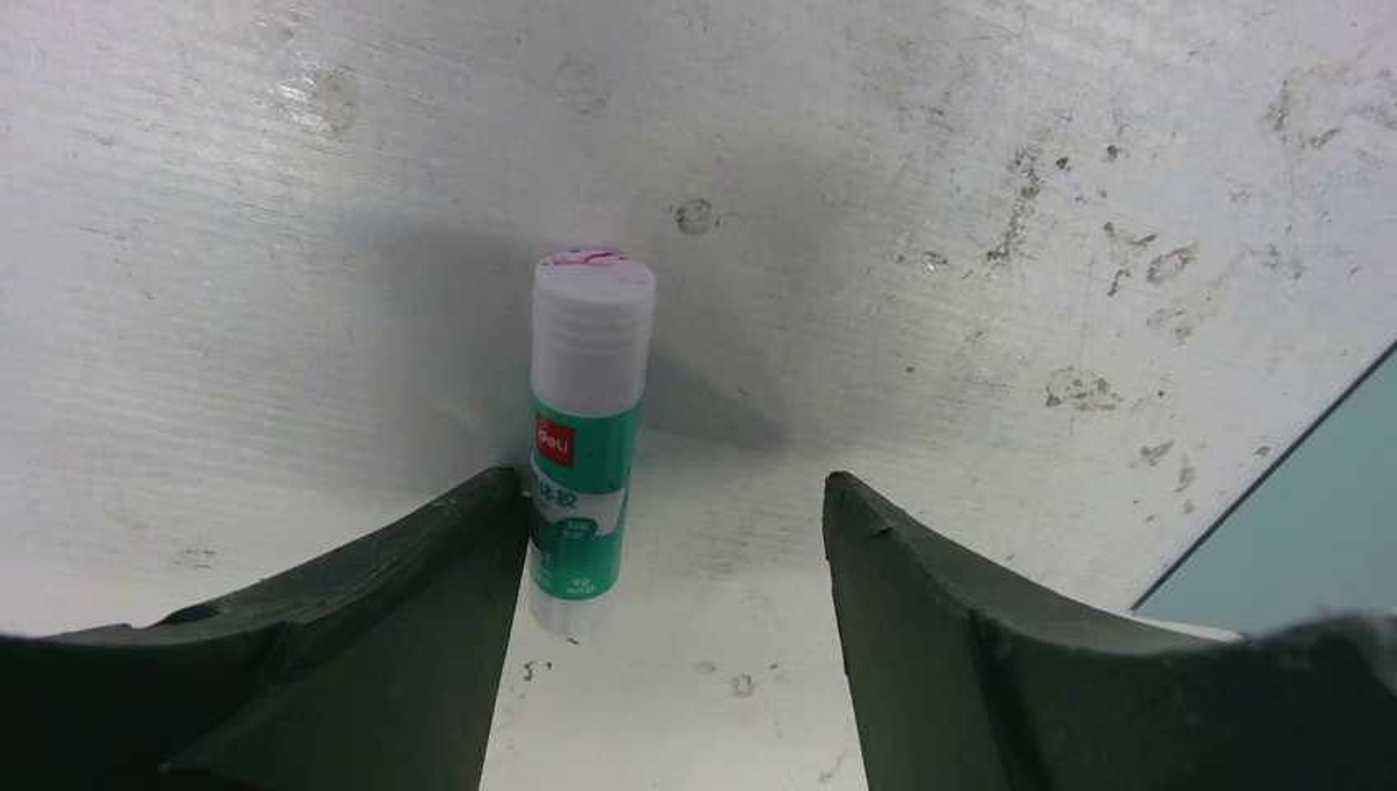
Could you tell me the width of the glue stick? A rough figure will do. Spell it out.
eighteen millimetres
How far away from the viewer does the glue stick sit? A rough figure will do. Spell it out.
one hundred fifteen millimetres
